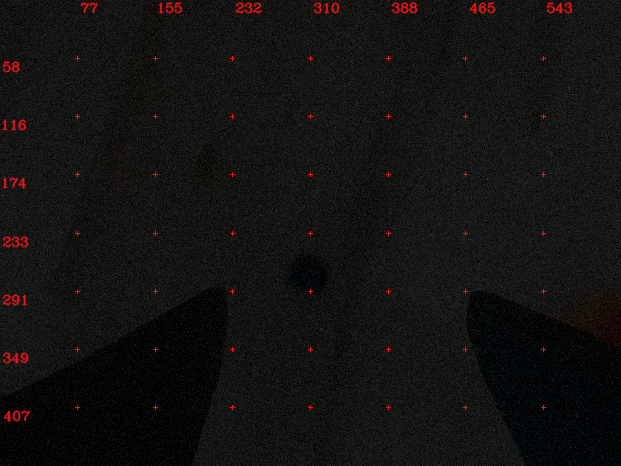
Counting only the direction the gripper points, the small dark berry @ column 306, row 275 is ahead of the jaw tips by 4.9 centimetres.
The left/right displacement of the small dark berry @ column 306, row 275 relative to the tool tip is 1.1 centimetres left.
